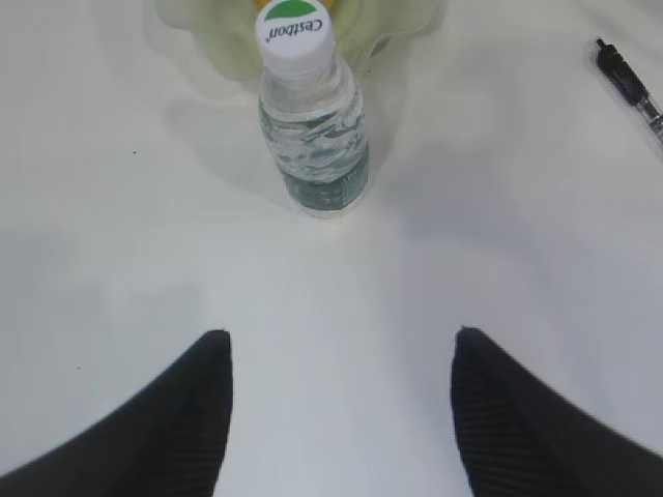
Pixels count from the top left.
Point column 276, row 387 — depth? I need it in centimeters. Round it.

approximately 34 cm

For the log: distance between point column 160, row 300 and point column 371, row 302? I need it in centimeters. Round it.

approximately 15 cm

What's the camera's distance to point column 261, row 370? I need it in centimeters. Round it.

approximately 34 cm

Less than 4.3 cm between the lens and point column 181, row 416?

no

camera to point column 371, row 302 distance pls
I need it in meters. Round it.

approximately 0.35 m

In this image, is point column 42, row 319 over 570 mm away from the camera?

no

